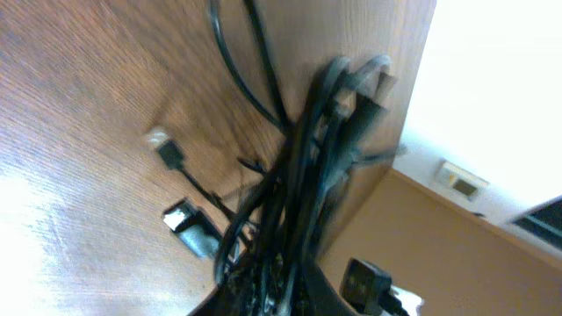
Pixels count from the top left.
Q1. Tell me how far into the scene the spot at pixel column 413, row 193 sits, measured from the camera. Answer in inches.
A1. 39.1

Q2. Tell me how far into the scene the spot at pixel column 28, row 190 sits, measured from the camera. Answer in inches.
A2. 6.0

Q3. Tell me how far into the scene the spot at pixel column 248, row 77 sits, measured from the camera. Answer in inches.
A3. 9.1

Q4. Tell me how far into the scene the spot at pixel column 507, row 88 sits, measured from the camera. Answer in inches.
A4. 20.3

Q5. Tell me how far into the scene the spot at pixel column 100, row 202 sits, measured from the camera. Answer in inches.
A5. 7.4

Q6. Tell me how far into the scene the spot at pixel column 496, row 59 sits, measured from the camera. Answer in inches.
A6. 19.1

Q7. Along the viewing direction, how far away is the spot at pixel column 251, row 291 (inches)?
A7. 2.6

